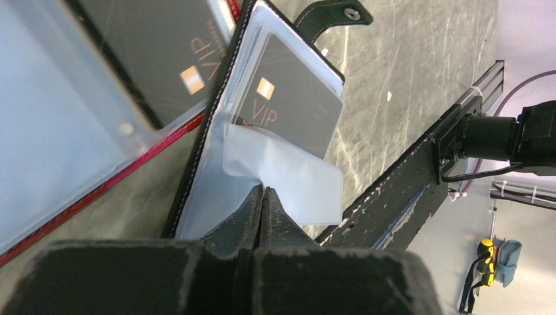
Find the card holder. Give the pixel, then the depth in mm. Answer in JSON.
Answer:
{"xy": [210, 118], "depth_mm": 142}

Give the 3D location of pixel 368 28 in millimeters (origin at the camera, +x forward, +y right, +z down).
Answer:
(239, 77, -111)

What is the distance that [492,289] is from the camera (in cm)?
88.2

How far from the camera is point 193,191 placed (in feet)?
0.473

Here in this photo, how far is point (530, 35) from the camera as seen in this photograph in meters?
0.540

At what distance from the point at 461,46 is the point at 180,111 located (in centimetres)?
43.5

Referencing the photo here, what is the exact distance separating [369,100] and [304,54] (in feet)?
0.327

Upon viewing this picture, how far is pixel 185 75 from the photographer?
0.424 feet

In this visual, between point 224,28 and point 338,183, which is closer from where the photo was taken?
point 224,28

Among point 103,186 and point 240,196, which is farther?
point 240,196

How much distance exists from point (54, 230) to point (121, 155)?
0.039 metres

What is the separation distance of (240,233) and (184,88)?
3.04 inches

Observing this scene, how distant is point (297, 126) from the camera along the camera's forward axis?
0.187m

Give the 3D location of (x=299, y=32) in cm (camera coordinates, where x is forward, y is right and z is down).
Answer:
(17.5, 1.4, -7.8)

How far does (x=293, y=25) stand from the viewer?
0.170 meters

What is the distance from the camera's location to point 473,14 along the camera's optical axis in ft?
1.375

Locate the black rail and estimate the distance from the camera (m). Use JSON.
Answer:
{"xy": [393, 190], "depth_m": 0.312}

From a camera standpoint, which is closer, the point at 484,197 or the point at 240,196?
the point at 240,196

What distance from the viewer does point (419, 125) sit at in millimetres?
339

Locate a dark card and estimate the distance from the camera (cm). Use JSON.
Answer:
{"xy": [295, 105], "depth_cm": 18.2}
